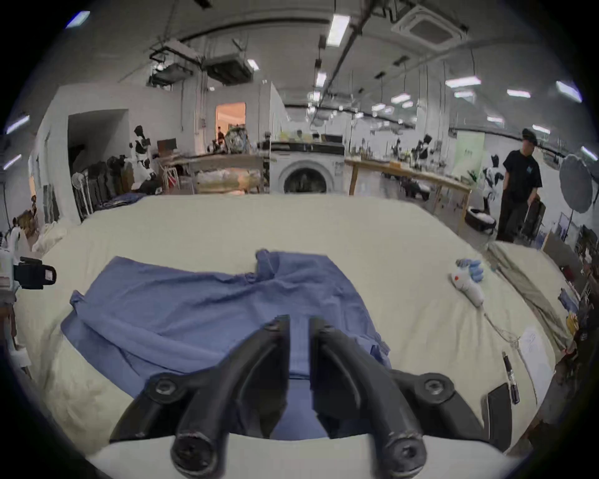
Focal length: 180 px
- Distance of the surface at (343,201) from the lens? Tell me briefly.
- 848mm or so.
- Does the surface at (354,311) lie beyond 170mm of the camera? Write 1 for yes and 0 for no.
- 1
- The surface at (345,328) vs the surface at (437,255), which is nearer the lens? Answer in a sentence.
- It looks like the surface at (345,328) is nearer.
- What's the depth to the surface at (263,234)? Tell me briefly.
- 523mm or so.
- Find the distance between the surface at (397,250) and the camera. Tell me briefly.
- Around 476mm.
